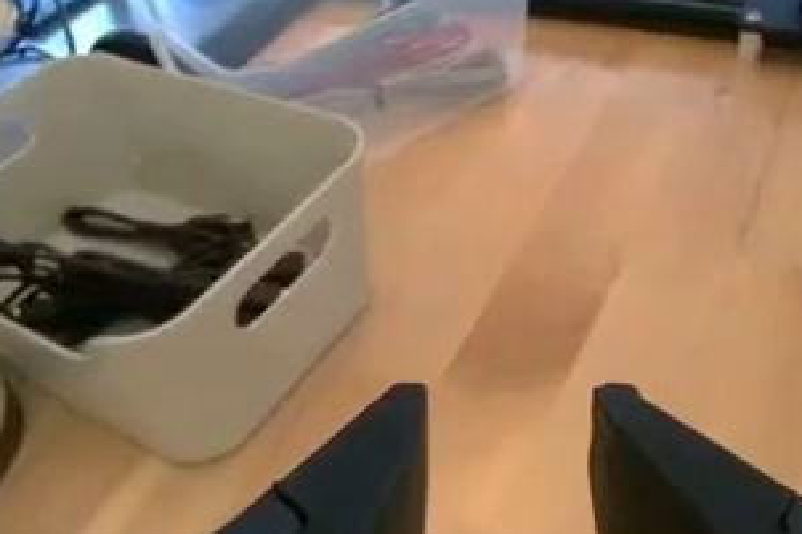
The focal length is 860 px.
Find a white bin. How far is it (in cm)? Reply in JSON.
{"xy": [142, 142], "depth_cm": 45.1}
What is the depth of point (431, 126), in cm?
49.3
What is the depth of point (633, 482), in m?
0.086
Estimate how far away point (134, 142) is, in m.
0.456
